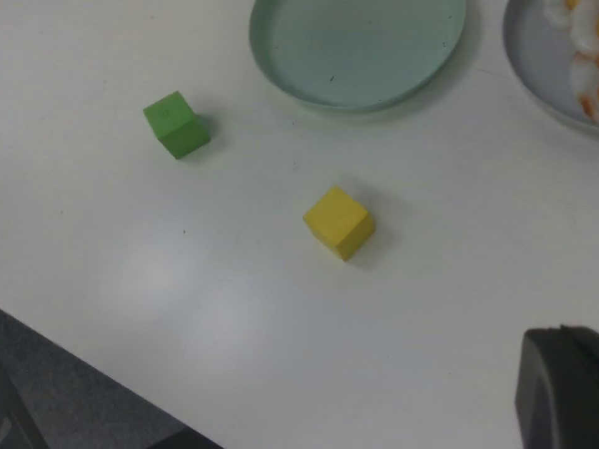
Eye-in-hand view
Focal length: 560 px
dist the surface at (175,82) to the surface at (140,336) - 9.3 inches
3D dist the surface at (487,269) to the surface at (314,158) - 6.5 inches
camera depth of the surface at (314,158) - 18.3 inches
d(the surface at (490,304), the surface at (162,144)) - 12.1 inches
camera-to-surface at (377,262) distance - 16.3 inches
